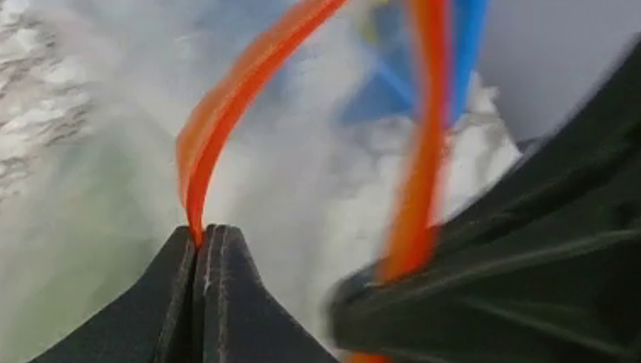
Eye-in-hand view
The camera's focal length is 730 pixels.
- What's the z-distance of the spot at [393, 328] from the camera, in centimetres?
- 20.6cm.
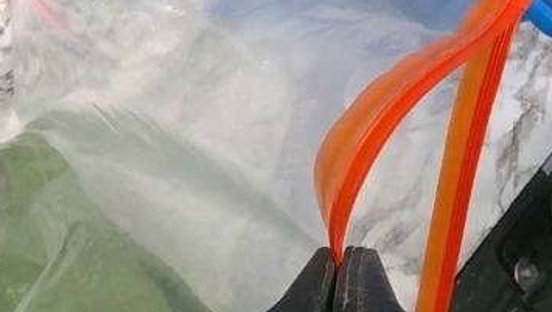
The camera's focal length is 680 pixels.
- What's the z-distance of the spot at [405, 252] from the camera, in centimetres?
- 50.6cm.
